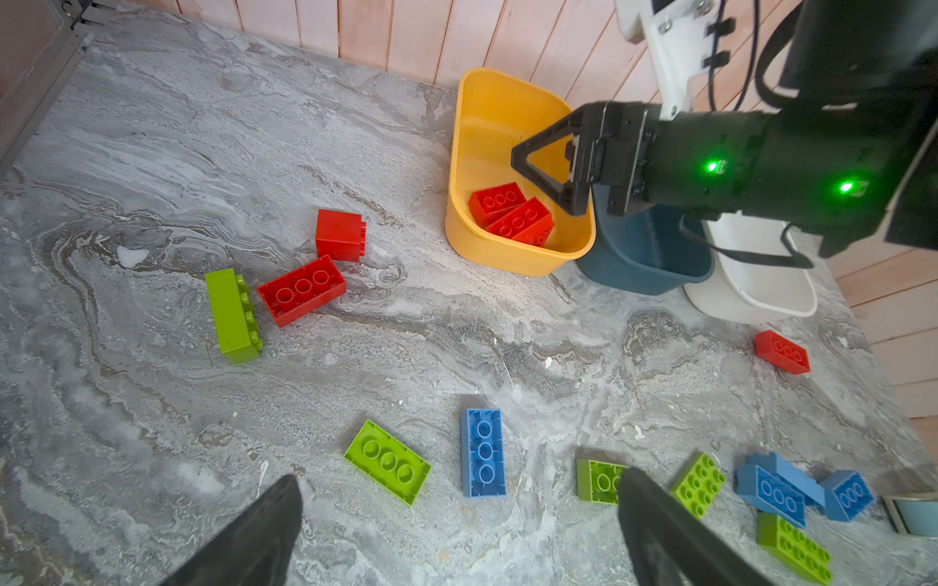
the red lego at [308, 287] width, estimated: 3.7 cm
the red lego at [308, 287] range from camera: 28.9 cm
